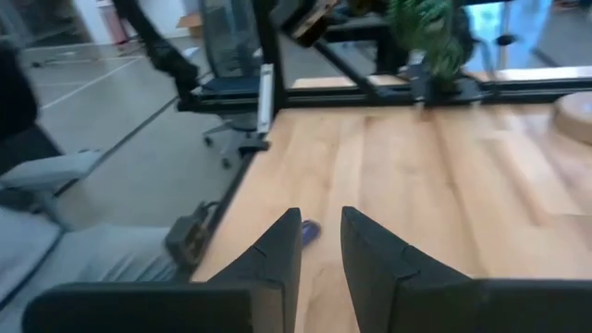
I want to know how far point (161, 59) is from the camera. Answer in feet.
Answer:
2.3 ft
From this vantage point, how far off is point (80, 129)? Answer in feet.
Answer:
9.2 ft
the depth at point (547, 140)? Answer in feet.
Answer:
1.6 ft
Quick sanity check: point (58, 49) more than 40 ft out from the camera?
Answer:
no
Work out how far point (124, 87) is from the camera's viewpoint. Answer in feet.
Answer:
11.9 ft
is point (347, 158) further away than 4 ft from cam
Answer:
no
